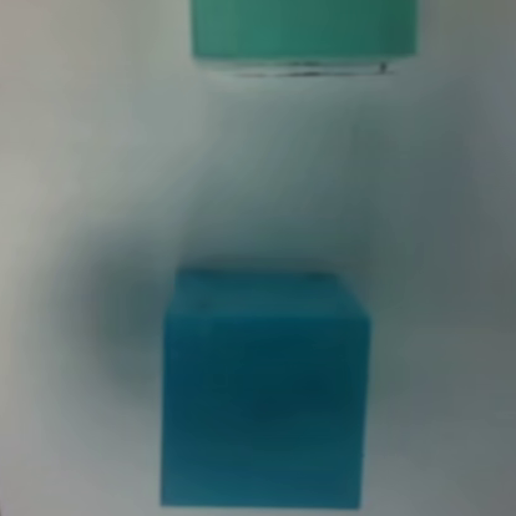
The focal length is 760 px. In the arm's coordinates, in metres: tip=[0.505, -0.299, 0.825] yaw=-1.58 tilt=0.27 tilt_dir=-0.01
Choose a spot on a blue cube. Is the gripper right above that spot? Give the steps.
Blue cube: at (263, 388)
Spot straight below the gripper: (262, 419)
Gap right in the image ≈ 0.000 m
Gap up in the image ≈ 0.006 m
Image right, in the arm's axes = (cos(yaw), sin(yaw)) = (cos(-1.58), sin(-1.58)) = (-0.009, -1.000)
Image up, in the arm's axes = (-sin(yaw), cos(yaw)) = (1.000, -0.009)
Move = gap right × image right + gap up × image up = 0.000 × (-0.009, -1.000) + 0.006 × (1.000, -0.009) = (0.006, 0.000) m
Target = tip + move = (0.505, -0.299) + (0.006, 0.000) = (0.511, -0.299) m
Length of the move = √(0.006² + 0.000²) = 0.006 m
Lined up (within 0.02 m)? 0.006 < 0.02, so yes
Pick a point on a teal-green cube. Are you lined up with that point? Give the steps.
Teal-green cube: at (303, 16)
Spot straight below the gripper: (262, 419)
Gap right in the image ≈ 0.006 m
Gap up in the image ≈ 0.073 m
Image right, in the arm's axes = (cos(yaw), sin(yaw)) = (cos(-1.58), sin(-1.58)) = (-0.009, -1.000)
Image up, in the arm's axes = (-sin(yaw), cos(yaw)) = (1.000, -0.009)
Move = gap right × image right + gap up × image up = 0.006 × (-0.009, -1.000) + 0.073 × (1.000, -0.009) = (0.073, -0.007) m
Target = tip + move = (0.505, -0.299) + (0.073, -0.007) = (0.578, -0.306) m
Length of the move = √(0.073² + (-0.007)²) = 0.073 m
Lined up (within 0.02 m)? 0.073 ≥ 0.02, so no
